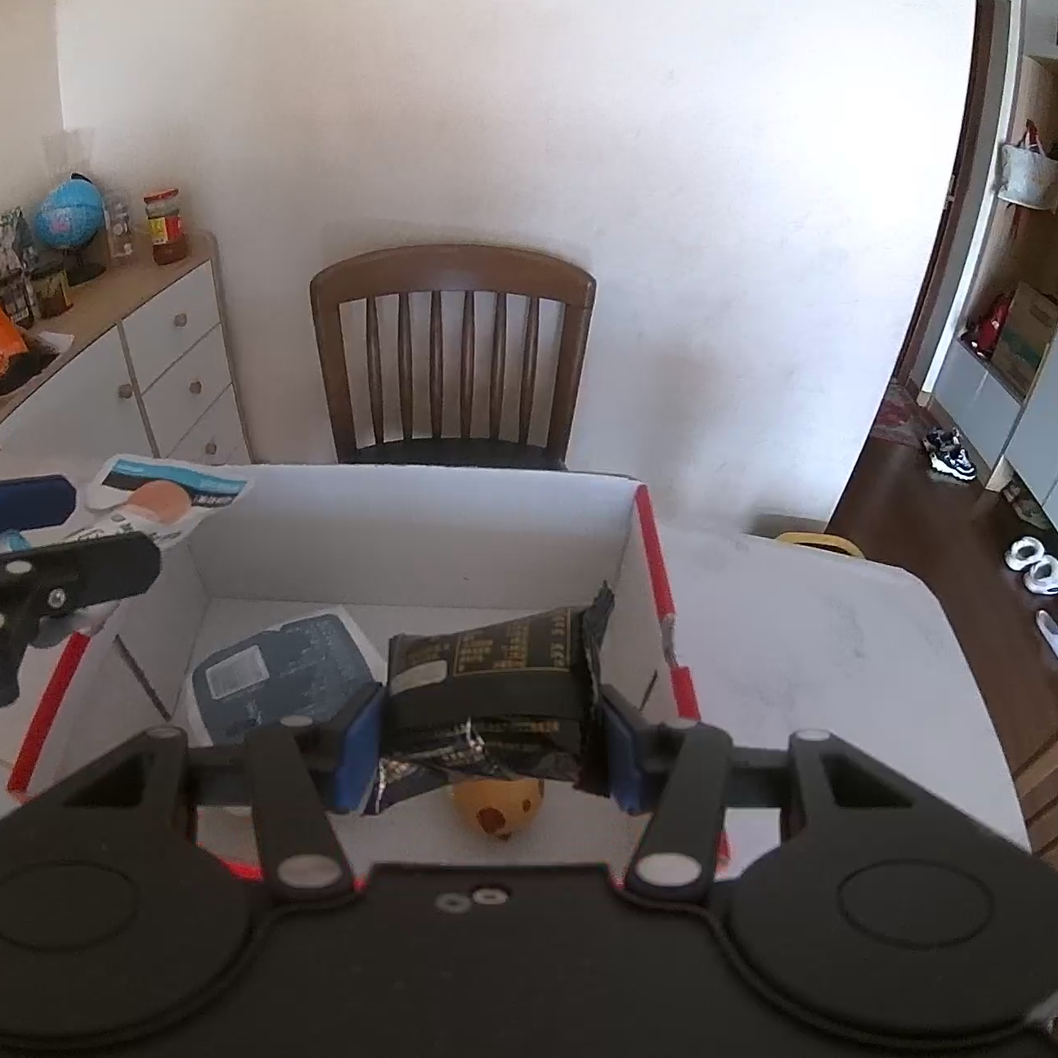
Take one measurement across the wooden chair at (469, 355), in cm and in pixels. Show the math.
Physical size ~ 44.1 cm
Edges: (318, 350), (584, 360)
Size in the image = sqrt((584 - 318)**2 + (360 - 350)**2) = 266 px
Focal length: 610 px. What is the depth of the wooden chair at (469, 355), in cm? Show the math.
Depth = focal length * physical size / size in the image = 610 * 44.1 / 266 = 101.1 cm
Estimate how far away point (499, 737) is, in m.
0.12
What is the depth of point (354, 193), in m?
0.87
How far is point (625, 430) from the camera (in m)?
1.14
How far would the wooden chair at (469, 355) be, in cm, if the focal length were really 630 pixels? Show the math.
Depth = focal length * physical size / size in the image = 630 * 44.1 / 266 = 104.4 cm
